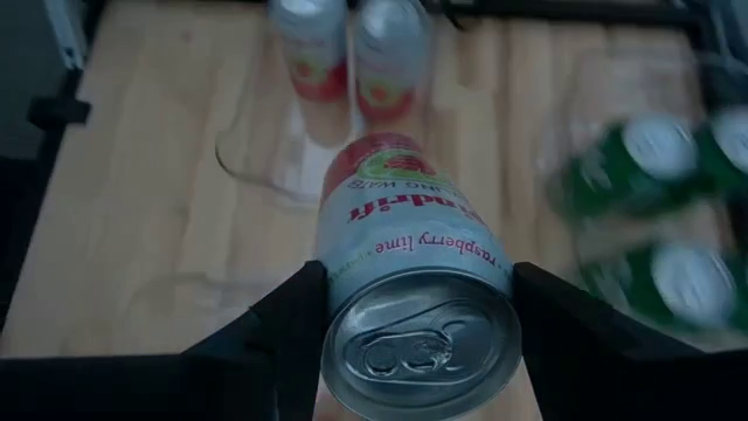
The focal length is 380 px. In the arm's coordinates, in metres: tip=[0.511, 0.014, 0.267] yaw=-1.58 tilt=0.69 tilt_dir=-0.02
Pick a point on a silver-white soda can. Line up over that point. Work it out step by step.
Silver-white soda can: at (408, 244)
Where the gripper would land: (417, 277)
Gap right in the image ~ -0.003 m
Gap up in the image ~ 0.005 m
Image right, in the arm's axes = (cos(yaw), sin(yaw)) = (cos(-1.58), sin(-1.58)) = (-0.009, -1.000)
Image up, in the arm's axes = (-sin(yaw), cos(yaw)) = (1.000, -0.009)
Move = gap right * image right + gap up * image up = -0.003 * (-0.009, -1.000) + 0.005 * (1.000, -0.009) = (0.005, 0.003) m
Goal = tip + move = (0.511, 0.014) + (0.005, 0.003) = (0.516, 0.017) m
Length of the move = sqrt(0.005**2 + 0.003**2) = 0.006 m
Lined up before the move (within 0.02 m)? 0.006 < 0.02, so yes
